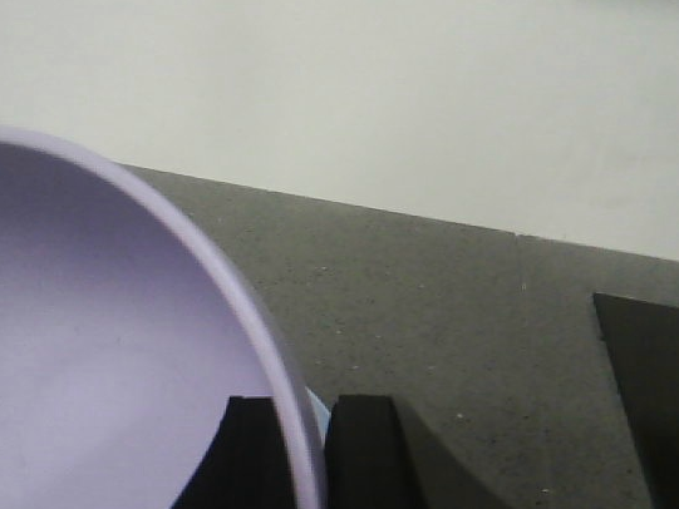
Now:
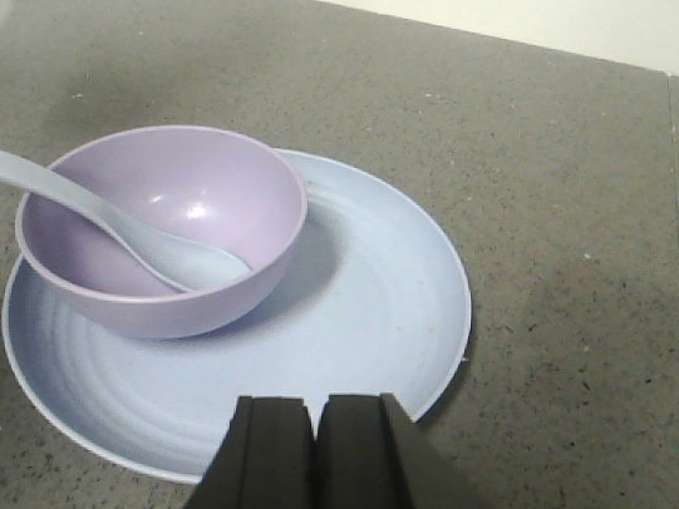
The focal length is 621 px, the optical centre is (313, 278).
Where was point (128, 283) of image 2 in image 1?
hidden
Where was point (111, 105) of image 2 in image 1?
hidden
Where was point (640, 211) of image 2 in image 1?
[501, 366]
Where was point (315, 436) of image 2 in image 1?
on the gripper
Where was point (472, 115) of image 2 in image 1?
[354, 285]
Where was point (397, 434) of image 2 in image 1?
on the gripper
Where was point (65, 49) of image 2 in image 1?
out of view
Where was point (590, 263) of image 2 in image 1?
[462, 422]
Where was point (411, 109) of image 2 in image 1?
[299, 282]
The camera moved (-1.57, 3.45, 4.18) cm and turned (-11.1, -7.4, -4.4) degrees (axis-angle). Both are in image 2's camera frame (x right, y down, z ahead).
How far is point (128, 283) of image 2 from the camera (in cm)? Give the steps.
Match in image 1: hidden, so can't triangulate
Depth by eye ≈ 32.1 cm
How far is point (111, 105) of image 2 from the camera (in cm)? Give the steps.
Match in image 1: hidden, so can't triangulate
Depth by eye ≈ 47.5 cm
